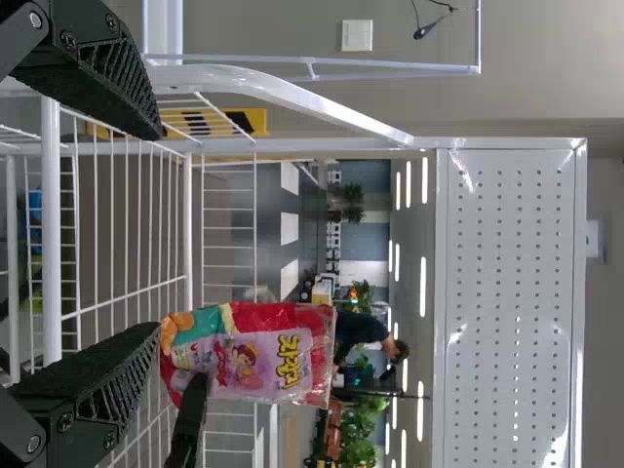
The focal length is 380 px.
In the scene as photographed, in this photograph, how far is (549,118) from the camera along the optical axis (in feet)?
4.663

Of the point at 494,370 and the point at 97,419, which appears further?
the point at 494,370

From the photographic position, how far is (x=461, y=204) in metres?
0.502

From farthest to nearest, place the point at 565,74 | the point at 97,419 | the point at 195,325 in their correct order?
the point at 565,74 → the point at 195,325 → the point at 97,419

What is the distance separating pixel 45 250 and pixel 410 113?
141.2cm

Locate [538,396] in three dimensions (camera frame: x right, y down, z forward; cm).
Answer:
(30.0, 22.0, 50.1)

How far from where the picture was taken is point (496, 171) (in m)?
0.497

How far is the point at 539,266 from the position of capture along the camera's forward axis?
496mm

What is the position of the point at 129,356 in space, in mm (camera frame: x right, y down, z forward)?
(-65, 45, 137)

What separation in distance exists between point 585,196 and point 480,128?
3.839 ft

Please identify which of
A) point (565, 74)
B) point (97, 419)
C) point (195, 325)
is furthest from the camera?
point (565, 74)

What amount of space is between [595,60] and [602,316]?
5.191 ft

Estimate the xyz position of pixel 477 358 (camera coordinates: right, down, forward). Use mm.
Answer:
(220, 170, 506)

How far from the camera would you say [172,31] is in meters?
1.419

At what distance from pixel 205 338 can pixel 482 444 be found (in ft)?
1.286

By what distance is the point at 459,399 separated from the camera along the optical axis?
1.670ft

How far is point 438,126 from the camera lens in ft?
5.025

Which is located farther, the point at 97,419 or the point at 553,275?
the point at 553,275

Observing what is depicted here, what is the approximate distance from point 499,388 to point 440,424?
3.65 inches

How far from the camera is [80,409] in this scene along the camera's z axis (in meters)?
0.111

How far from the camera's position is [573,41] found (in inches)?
54.99

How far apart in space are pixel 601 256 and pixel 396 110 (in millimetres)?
1702

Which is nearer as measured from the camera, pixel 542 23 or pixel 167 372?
pixel 167 372
